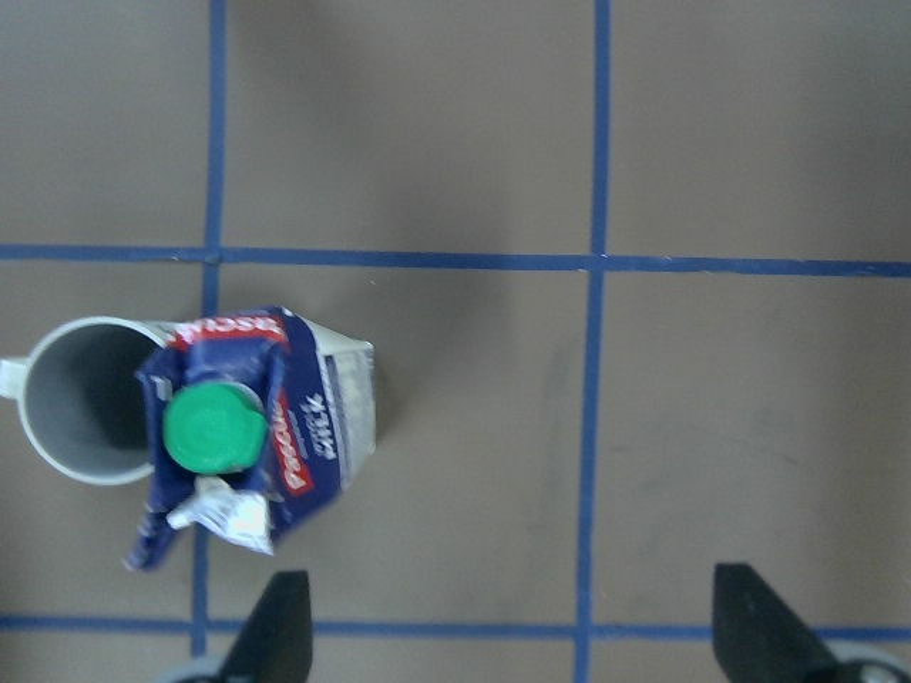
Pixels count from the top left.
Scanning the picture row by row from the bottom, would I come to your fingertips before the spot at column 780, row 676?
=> No.
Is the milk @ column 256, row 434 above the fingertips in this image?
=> Yes.
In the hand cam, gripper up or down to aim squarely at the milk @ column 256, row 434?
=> Camera frame says up.
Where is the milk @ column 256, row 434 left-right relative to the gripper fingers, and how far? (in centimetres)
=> About 8.1cm left.
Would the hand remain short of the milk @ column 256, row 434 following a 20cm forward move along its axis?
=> No
